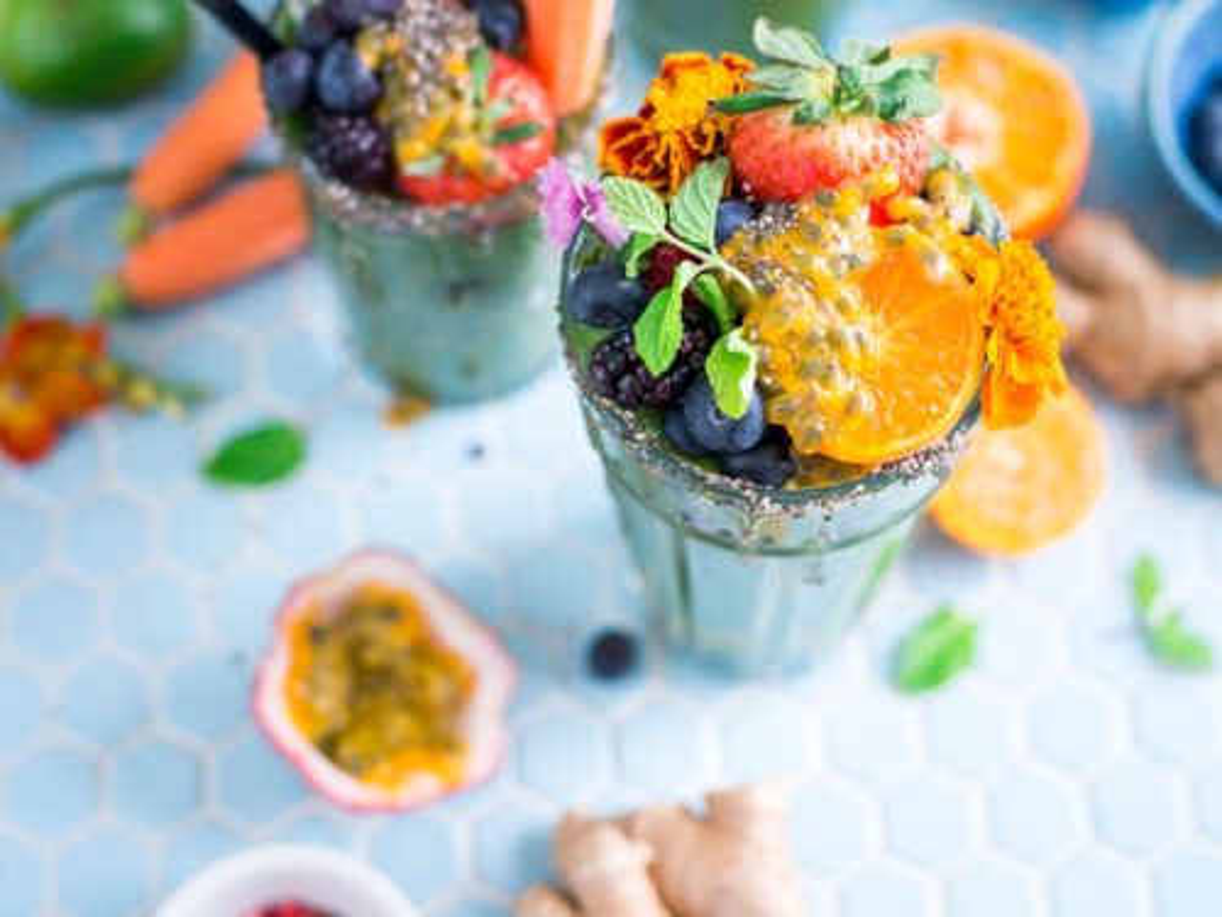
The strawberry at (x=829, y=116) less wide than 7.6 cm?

yes

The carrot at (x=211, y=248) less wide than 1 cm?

no

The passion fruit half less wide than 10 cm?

yes

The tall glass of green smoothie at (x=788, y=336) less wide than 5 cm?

no

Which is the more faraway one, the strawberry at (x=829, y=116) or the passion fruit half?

the passion fruit half

